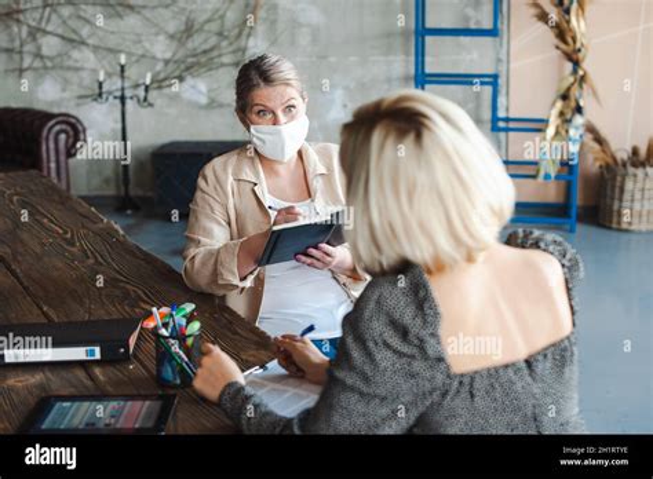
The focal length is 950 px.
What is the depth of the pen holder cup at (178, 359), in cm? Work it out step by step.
Opposite edges: (172, 335), (172, 387)
Physical size ≈ 9.1 cm
Size in pixels = 387 - 335 = 52 px
Distance = focal length × physical size / size in pixels = 950 × 9.1 / 52 = 166.2 cm
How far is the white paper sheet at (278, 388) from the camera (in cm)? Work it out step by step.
Opposite edges: (252, 373), (310, 407)
Physical size ≈ 12.1 cm
Size in pixels = √((310 - 252)² + (407 - 373)²) = 67 px
Distance = focal length × physical size / size in pixels = 950 × 12.1 / 67 = 171.6 cm
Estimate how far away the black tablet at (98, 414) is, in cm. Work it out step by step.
Opposite edges: (28, 413), (172, 413)
Physical size ≈ 23.7 cm
Size in pixels = 172 - 28 = 144 px
Distance = focal length × physical size / size in pixels = 950 × 23.7 / 144 = 156.4 cm
